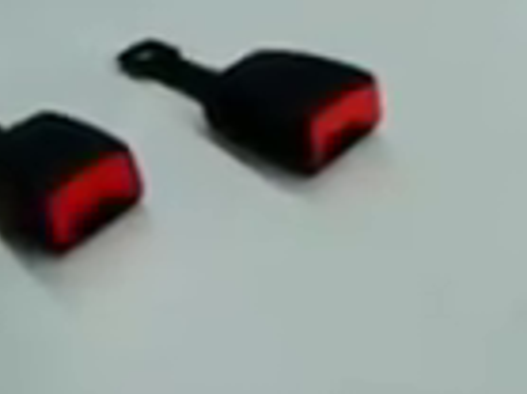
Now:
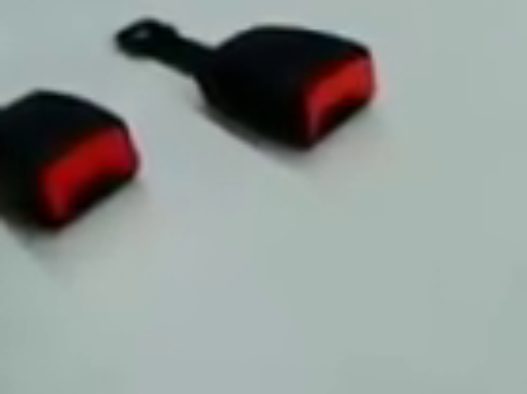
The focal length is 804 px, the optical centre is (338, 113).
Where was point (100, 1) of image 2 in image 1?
[101, 19]
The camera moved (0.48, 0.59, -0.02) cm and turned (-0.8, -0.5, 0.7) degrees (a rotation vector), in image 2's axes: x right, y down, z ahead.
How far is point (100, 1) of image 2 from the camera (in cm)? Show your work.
In image 1: (101, 19)
Lens distortion: too large to triangulate
Depth by eye ≈ 47.4 cm
